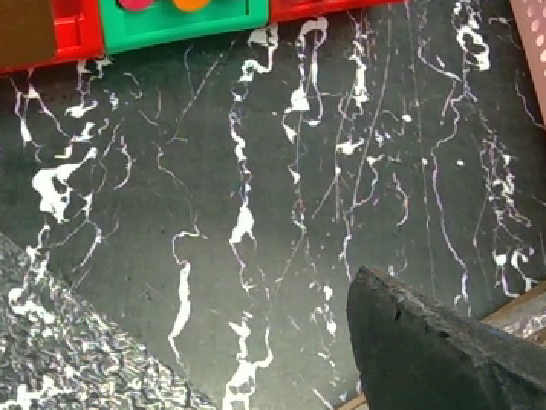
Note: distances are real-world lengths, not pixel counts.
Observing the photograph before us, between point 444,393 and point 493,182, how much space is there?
41.4cm

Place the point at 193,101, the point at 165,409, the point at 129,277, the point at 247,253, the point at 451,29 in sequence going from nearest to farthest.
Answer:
the point at 165,409 → the point at 129,277 → the point at 247,253 → the point at 193,101 → the point at 451,29

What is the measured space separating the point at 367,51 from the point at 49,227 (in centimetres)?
27.7

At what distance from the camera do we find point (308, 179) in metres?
0.460

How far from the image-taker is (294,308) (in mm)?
418

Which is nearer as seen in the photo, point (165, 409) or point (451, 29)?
point (165, 409)

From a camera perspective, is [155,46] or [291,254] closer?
[291,254]

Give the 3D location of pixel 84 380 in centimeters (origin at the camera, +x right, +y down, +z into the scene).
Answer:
(-10.7, 10.0, 36.6)

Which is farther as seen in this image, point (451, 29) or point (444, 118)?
point (451, 29)

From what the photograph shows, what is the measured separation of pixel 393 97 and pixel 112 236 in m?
0.236

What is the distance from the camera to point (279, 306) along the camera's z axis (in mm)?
416

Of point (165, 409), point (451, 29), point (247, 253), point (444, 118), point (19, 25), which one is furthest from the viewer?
point (451, 29)

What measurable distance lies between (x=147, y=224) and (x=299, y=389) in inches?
5.36

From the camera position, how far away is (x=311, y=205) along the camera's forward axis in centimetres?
45.2

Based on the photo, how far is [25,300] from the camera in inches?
14.80

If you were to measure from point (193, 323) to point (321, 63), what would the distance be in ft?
0.738

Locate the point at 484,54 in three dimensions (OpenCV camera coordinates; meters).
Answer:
(0.161, -0.118, 0.549)

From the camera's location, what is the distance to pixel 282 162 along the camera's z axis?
46.1 cm

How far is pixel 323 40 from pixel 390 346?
1.377ft

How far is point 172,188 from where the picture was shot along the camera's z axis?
43.2 centimetres

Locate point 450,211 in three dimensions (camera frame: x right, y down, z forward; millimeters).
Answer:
(118, 5, 477)

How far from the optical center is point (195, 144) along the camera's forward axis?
0.451 m

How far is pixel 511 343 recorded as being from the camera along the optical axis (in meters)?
0.104
